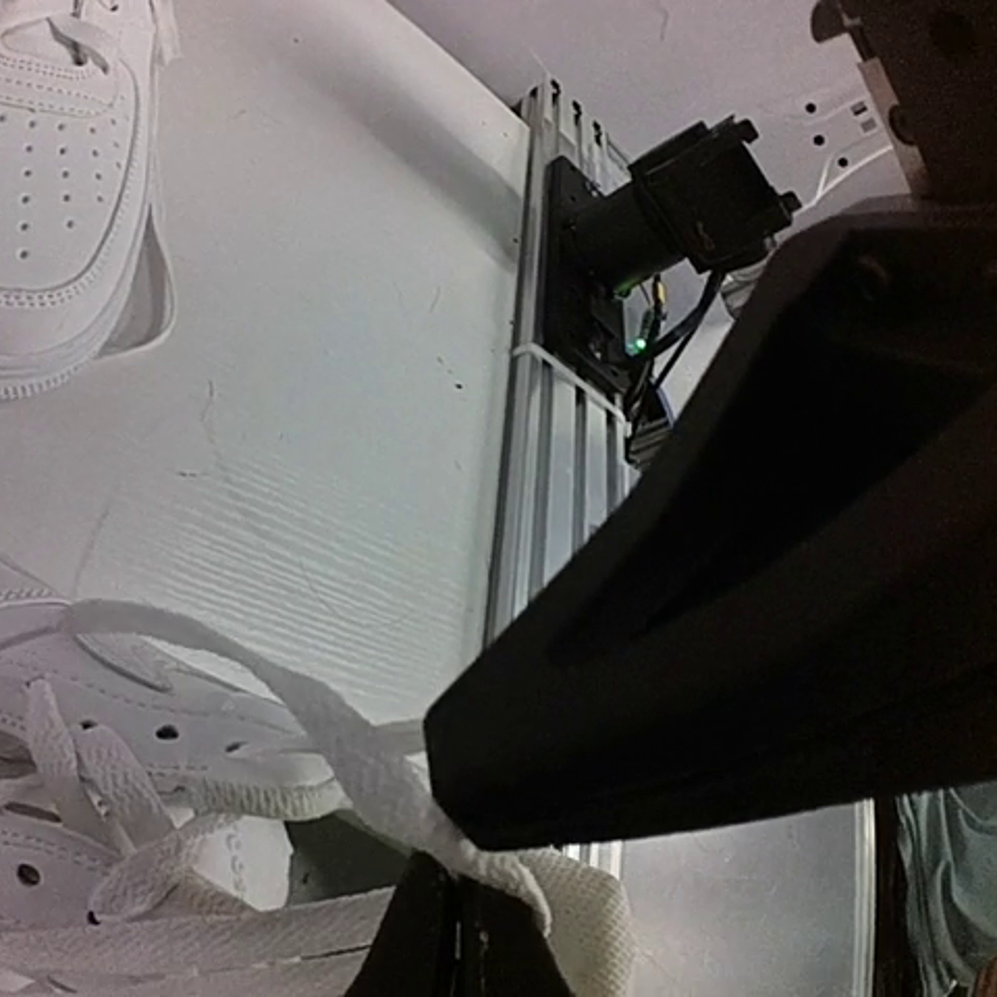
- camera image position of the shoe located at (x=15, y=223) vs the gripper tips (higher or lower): higher
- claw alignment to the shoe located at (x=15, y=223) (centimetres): 12 to the left and 8 up
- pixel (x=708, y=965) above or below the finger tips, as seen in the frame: below
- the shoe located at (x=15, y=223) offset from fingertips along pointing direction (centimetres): 10
